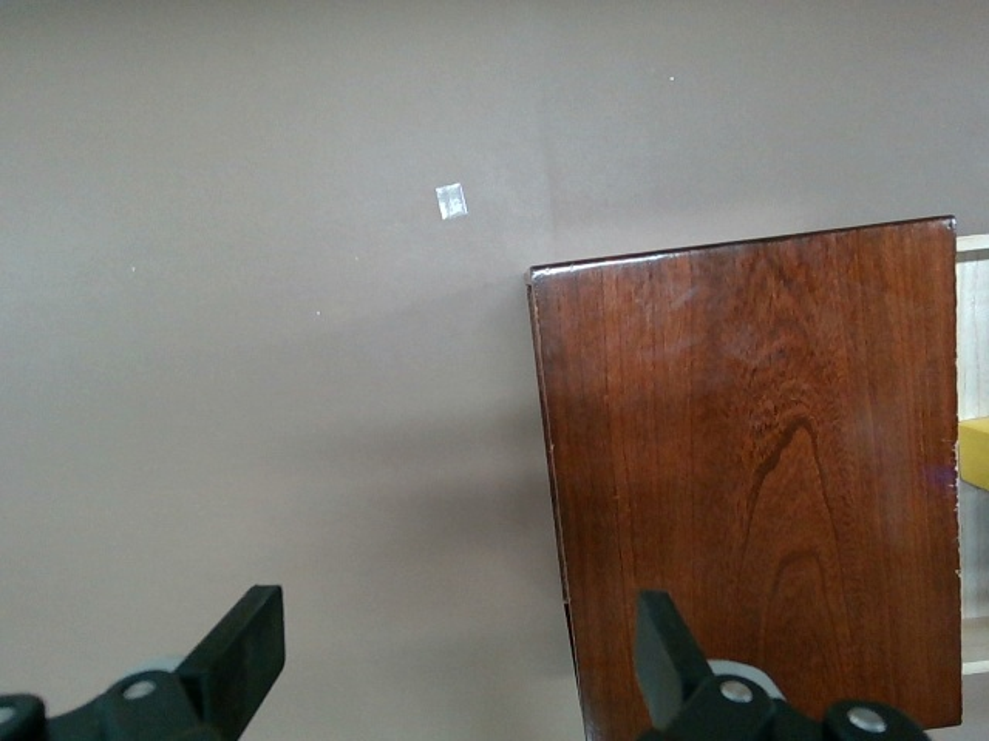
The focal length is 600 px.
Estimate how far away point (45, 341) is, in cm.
57.8
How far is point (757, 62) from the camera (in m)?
0.535
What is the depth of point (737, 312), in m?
0.362
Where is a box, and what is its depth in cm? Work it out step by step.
Pixel: (757, 465)
Endpoints: (555, 514), (951, 471)
Size in the image = √((951 - 555)² + (514 - 471)²) = 398 px
Real size ≈ 25.3 cm
Depth = focal length × real size / size in the image = 600 × 25.3 / 398 = 38.1 cm
